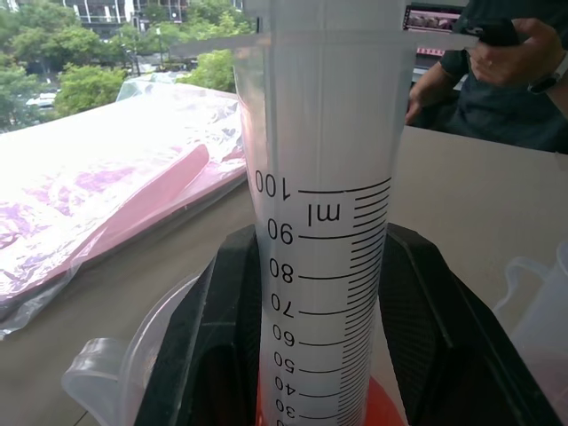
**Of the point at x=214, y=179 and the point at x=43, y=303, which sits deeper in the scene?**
The point at x=214, y=179.

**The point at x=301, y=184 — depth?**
67 mm.

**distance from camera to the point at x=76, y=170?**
325 mm.

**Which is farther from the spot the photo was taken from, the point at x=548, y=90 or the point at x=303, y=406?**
The point at x=548, y=90.

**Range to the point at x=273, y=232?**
75 mm.

